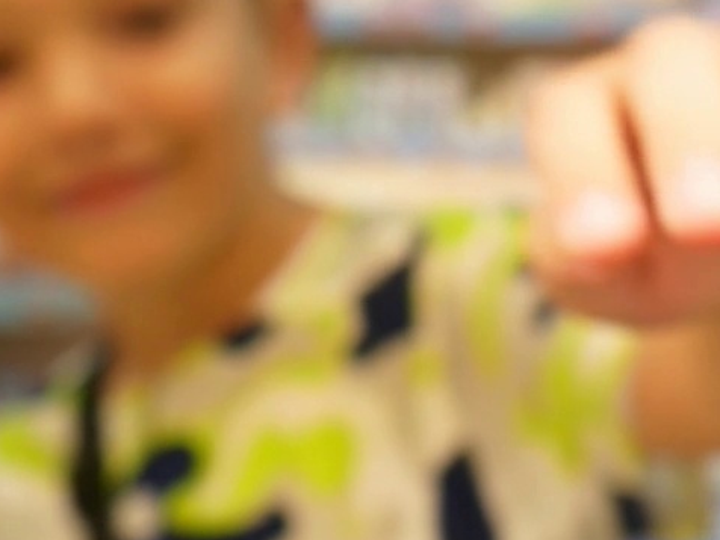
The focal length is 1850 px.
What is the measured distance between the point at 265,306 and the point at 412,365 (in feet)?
0.51

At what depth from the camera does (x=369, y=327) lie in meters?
1.66

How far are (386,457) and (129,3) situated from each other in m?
0.45

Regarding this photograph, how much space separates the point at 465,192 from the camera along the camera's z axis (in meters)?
3.47

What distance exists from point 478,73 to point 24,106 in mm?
1987

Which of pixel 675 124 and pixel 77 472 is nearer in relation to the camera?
pixel 675 124

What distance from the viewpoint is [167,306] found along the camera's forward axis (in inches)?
70.3

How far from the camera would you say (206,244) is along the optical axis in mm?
1702

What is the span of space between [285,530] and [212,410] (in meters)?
0.15

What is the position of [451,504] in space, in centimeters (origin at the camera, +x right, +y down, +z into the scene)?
(8, 20, 157)

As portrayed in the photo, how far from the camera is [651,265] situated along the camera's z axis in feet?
2.92

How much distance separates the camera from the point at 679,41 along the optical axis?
901mm

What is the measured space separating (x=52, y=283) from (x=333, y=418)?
1.94 meters

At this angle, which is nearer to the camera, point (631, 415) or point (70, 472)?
point (631, 415)

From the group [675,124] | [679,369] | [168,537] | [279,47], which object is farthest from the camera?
[279,47]

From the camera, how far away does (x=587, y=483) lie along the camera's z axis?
4.88 ft

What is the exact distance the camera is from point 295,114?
332 centimetres

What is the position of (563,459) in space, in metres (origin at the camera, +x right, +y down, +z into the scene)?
(0.17, 0.16, 1.51)

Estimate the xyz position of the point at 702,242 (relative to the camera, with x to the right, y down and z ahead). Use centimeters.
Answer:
(13, -1, 71)

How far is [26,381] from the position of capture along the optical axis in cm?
375

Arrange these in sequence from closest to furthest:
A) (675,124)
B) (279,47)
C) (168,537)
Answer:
(675,124), (168,537), (279,47)

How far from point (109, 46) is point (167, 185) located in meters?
0.13

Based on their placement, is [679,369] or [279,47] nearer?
[679,369]
